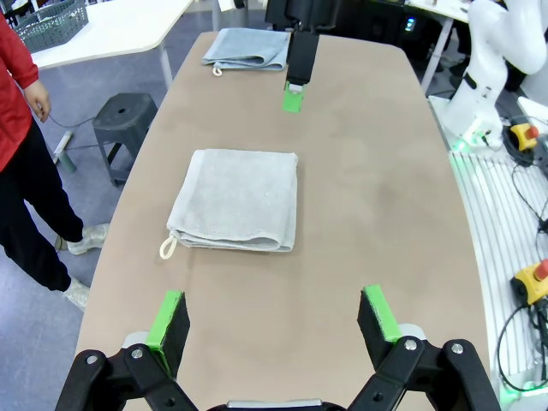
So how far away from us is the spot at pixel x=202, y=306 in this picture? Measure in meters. 0.392 m
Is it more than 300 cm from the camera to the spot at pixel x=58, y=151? No
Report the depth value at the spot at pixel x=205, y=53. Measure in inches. 27.6 in
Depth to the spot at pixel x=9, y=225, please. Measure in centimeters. 70.4 cm
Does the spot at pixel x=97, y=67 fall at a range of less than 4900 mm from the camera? Yes
